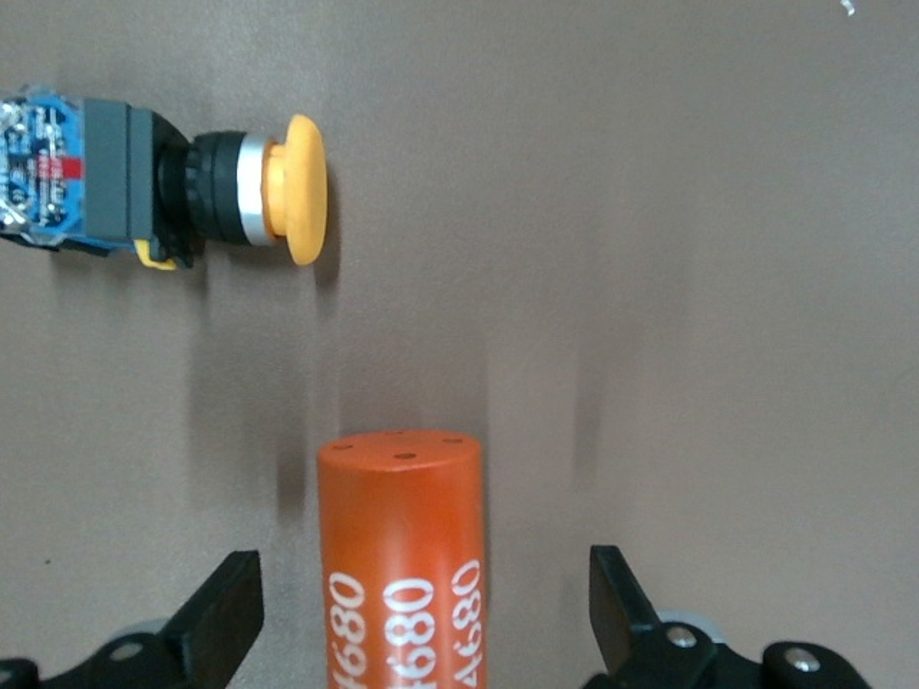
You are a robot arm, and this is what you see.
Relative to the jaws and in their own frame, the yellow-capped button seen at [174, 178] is 0.062 m left, 0.107 m up and 0.017 m back.
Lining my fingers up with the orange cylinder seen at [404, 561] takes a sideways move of 0.005 m left.
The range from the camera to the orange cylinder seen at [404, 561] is 0.139 m.
